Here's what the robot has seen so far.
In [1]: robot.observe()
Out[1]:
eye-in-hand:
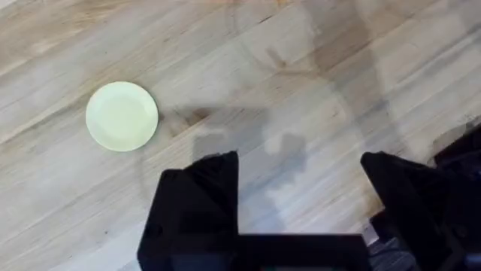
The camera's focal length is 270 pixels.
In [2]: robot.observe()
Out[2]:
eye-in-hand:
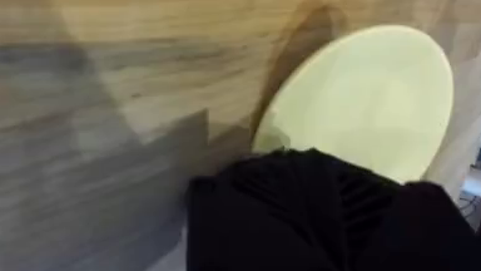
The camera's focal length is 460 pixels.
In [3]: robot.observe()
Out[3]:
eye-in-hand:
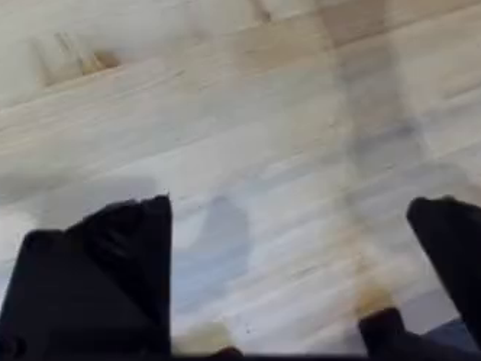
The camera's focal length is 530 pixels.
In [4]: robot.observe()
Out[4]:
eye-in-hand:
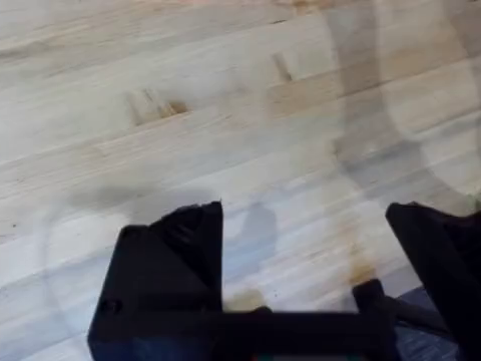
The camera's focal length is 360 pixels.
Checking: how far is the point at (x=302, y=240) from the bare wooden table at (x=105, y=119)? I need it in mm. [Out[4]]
about 318 mm
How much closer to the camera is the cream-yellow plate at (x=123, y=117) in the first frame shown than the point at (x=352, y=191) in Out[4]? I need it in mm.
101 mm
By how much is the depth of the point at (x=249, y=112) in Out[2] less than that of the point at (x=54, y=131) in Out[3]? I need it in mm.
280 mm
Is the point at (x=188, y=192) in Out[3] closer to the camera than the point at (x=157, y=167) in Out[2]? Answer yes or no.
no
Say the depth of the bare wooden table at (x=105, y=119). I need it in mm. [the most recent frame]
about 468 mm
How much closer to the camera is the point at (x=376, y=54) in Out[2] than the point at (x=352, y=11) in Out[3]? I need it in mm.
372 mm
